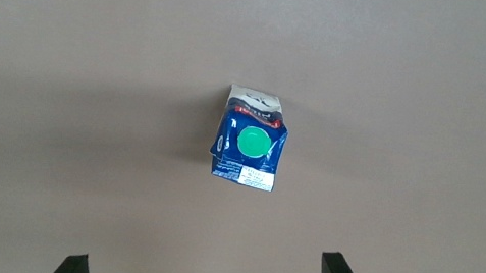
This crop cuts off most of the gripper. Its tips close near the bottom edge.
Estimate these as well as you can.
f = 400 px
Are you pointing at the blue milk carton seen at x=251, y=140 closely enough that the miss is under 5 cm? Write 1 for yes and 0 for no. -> 1
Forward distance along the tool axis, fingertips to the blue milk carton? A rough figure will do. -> approximately 26 cm
